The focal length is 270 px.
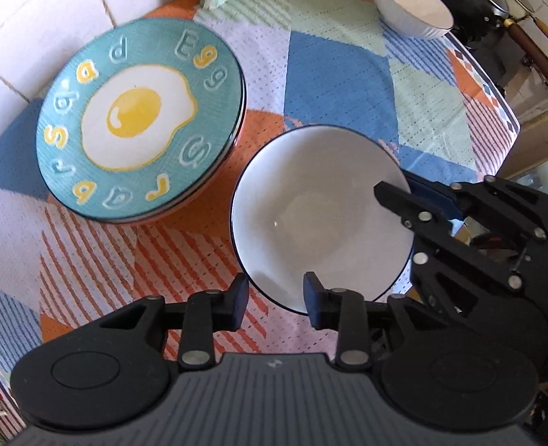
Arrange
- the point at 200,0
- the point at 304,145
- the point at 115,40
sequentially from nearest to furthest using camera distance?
the point at 304,145, the point at 115,40, the point at 200,0

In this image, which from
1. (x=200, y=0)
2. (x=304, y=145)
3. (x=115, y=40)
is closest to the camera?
(x=304, y=145)

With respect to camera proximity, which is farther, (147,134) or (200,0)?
(200,0)

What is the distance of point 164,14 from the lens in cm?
24.6

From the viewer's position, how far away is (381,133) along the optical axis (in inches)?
10.13

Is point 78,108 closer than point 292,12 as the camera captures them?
Yes

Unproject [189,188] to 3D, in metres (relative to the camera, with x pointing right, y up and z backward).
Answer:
(-0.060, 0.024, -0.184)

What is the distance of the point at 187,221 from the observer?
229mm

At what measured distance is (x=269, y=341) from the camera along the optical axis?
22.6cm

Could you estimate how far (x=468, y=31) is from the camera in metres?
0.32

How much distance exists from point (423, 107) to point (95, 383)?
1.193ft

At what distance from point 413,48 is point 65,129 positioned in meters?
0.43

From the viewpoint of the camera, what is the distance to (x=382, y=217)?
0.552ft

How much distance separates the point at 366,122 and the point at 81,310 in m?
0.35

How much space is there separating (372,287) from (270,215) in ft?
0.27

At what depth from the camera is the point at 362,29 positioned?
10.79 inches

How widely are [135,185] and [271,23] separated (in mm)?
243

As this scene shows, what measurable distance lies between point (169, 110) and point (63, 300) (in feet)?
0.72

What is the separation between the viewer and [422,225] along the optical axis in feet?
0.42

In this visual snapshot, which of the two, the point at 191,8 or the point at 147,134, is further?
the point at 191,8

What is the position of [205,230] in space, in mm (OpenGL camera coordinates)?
(-59, -6, -230)

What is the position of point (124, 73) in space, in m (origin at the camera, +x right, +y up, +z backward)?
(-0.148, 0.147, -0.207)

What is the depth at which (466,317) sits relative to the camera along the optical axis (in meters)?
0.09
